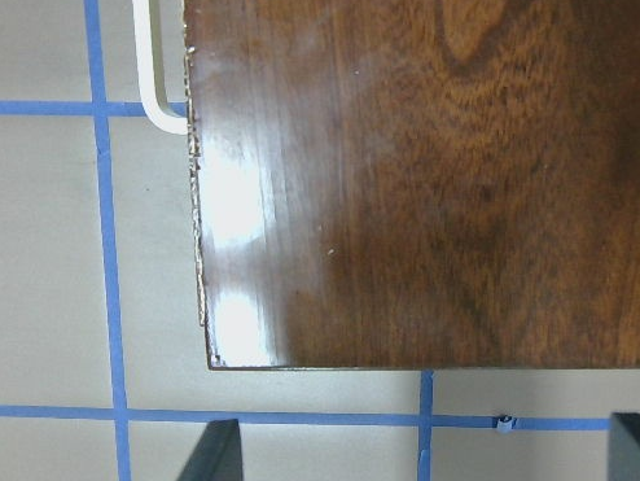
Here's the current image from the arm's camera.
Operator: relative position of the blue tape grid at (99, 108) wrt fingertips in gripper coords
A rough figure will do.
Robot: 21 centimeters to the left / 10 centimeters up / 28 centimeters forward.
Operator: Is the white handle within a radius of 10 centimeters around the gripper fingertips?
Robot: No.
